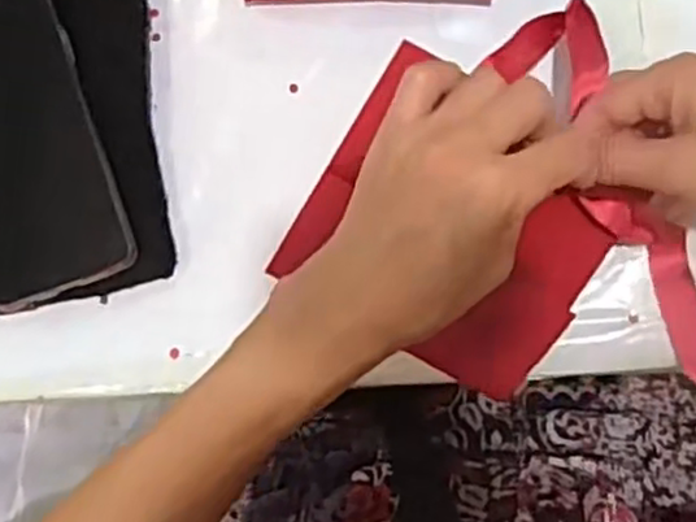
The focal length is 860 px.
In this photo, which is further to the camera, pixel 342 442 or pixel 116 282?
pixel 342 442

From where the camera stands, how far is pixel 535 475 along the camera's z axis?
1.556ft

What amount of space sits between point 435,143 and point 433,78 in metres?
0.031

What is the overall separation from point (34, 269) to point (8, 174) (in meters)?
0.051

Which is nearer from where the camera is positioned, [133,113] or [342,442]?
[133,113]

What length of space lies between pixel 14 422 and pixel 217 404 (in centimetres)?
110.4

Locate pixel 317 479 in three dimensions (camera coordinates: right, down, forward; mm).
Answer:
(-16, 128, 537)

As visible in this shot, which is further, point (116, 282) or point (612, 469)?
point (612, 469)

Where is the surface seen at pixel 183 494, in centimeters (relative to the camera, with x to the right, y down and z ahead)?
(-6.0, 8.6, 34.5)

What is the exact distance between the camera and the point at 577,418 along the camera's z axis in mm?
530

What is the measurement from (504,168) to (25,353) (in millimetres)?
295

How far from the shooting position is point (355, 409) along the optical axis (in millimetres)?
551

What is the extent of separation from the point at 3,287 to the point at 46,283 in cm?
2.1

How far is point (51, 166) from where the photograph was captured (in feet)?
1.497

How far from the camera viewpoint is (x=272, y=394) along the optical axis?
0.341 m

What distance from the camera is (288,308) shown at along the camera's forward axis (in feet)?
1.148

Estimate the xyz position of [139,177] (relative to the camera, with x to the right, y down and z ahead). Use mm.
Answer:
(-108, -45, 462)

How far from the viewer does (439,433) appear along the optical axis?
0.538m

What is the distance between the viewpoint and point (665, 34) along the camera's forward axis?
1.420 ft

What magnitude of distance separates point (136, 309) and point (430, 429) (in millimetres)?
190

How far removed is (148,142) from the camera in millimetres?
469
